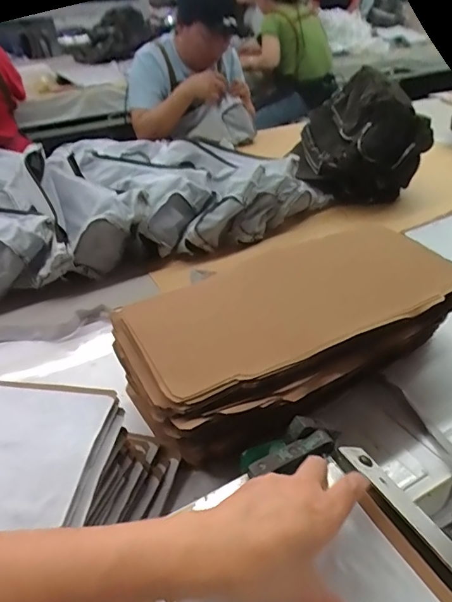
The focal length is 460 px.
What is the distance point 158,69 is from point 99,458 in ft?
4.659

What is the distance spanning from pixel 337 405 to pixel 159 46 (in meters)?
1.342

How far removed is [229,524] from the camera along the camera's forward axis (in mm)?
269

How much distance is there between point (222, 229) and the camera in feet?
3.033

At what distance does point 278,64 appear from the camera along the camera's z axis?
7.533ft

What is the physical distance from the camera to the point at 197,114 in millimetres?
1429

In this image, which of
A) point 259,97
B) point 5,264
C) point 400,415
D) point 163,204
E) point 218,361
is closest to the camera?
point 218,361

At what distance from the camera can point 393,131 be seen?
3.317ft

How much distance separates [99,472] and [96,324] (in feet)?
1.160

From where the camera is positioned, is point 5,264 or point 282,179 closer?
point 5,264

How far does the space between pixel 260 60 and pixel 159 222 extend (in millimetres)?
1802

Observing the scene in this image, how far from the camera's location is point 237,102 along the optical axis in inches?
56.89

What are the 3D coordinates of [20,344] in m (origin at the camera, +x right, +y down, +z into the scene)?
(-0.325, 0.070, 0.723)

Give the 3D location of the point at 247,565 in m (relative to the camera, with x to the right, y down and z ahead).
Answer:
(0.012, 0.148, 0.256)

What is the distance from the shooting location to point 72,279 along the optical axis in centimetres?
82.4

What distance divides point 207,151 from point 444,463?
76.5 cm

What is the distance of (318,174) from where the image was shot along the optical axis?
1068mm

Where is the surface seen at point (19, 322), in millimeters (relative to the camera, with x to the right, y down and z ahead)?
(-342, 36, 759)

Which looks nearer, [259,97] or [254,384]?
[254,384]

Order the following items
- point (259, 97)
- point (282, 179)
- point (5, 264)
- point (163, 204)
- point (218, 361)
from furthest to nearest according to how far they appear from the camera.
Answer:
point (259, 97) → point (282, 179) → point (163, 204) → point (5, 264) → point (218, 361)

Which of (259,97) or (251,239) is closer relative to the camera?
(251,239)

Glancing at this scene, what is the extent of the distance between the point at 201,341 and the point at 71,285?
1.450 feet

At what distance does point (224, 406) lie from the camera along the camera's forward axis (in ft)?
1.473
